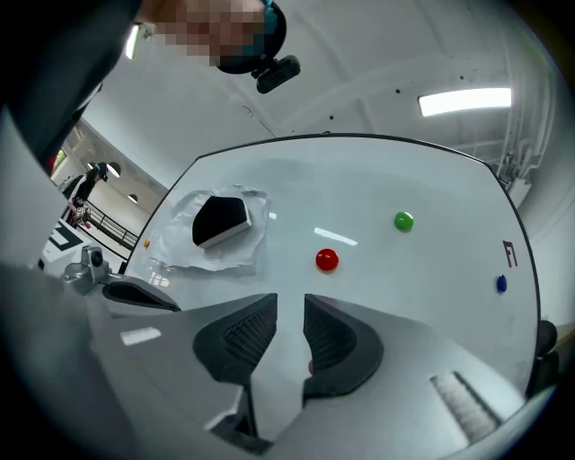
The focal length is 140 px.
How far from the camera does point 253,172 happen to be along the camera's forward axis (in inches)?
13.17

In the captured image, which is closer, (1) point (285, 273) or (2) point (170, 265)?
(1) point (285, 273)

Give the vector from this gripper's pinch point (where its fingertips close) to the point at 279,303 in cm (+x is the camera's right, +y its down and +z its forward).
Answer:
(-0.5, 4.5, 5.6)

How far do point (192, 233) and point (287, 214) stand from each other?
0.18m

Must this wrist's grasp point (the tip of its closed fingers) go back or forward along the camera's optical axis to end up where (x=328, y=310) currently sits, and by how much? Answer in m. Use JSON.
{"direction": "back", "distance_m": 0.031}

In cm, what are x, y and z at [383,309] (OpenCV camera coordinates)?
(11.2, 9.7, 12.8)

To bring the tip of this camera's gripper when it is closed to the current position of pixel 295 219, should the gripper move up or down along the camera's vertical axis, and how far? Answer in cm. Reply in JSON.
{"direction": "up", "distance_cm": 6.7}

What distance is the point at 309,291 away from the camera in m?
0.16

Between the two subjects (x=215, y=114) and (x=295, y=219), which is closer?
(x=295, y=219)

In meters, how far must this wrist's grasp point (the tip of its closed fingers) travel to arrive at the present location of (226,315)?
0.06

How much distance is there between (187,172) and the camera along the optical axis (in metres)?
0.51

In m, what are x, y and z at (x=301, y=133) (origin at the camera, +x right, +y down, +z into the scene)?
(0.229, -1.717, 2.160)

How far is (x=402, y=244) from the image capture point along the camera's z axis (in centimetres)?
15.8

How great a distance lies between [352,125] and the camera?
69.84 inches

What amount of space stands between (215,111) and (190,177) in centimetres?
184.7

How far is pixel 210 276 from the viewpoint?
0.21 m

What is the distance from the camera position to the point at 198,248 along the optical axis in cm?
24.2

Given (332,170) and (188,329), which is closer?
(188,329)

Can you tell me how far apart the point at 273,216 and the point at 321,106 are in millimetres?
2417

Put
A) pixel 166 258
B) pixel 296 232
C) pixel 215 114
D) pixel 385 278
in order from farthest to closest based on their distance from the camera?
pixel 215 114 → pixel 166 258 → pixel 296 232 → pixel 385 278

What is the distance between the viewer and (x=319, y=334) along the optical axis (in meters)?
0.08

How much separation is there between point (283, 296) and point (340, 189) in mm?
203

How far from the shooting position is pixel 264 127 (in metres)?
1.61

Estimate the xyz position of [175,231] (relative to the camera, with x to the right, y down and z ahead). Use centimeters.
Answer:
(-28.5, 0.8, 28.4)

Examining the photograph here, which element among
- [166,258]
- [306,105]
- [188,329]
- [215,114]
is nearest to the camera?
[188,329]

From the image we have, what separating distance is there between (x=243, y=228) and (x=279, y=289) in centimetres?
12.0

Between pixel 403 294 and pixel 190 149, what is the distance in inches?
111.94
